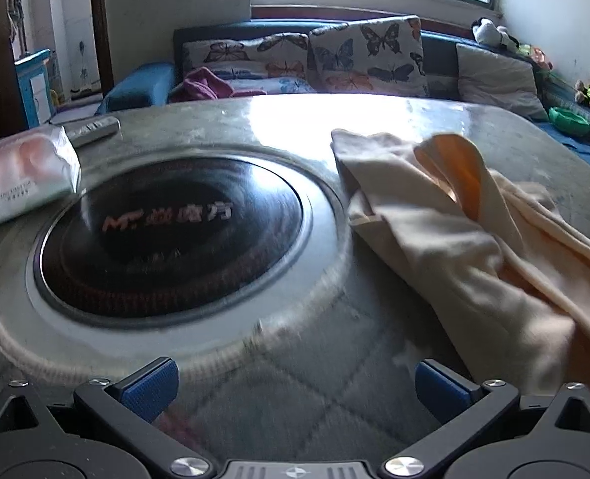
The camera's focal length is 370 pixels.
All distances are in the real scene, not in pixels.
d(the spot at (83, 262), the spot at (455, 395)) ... 26.4 cm
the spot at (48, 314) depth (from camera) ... 20.7 cm
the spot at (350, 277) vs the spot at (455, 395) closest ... the spot at (455, 395)
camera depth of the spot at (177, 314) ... 21.4 cm
